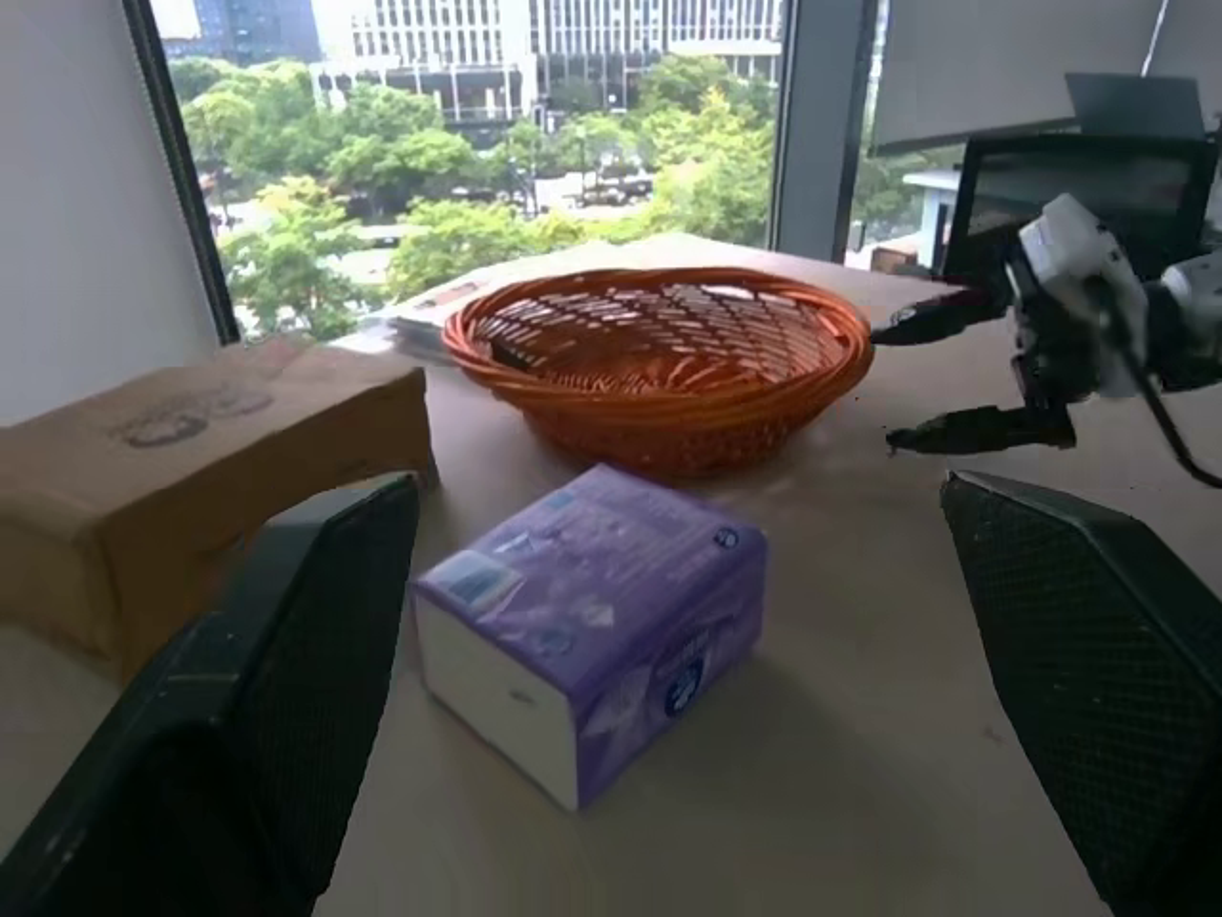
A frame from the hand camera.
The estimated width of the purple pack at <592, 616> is 124mm.
